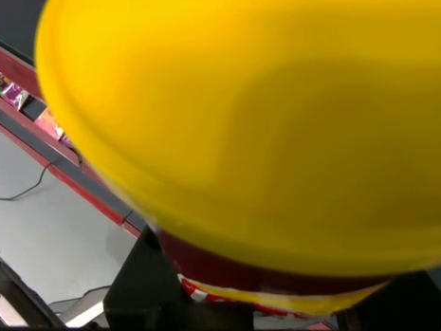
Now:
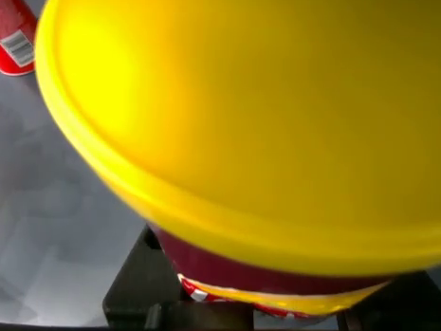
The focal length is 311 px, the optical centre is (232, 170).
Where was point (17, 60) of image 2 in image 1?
out of view
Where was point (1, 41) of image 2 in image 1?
out of view
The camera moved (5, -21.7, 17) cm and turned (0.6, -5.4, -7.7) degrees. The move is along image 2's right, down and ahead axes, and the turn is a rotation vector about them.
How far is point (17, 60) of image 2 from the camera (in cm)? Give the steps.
In image 1: out of view, so can't triangulate
Estimated depth ≈ 32.2 cm
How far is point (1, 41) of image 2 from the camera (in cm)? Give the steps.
In image 1: out of view, so can't triangulate
Estimated depth ≈ 30.2 cm
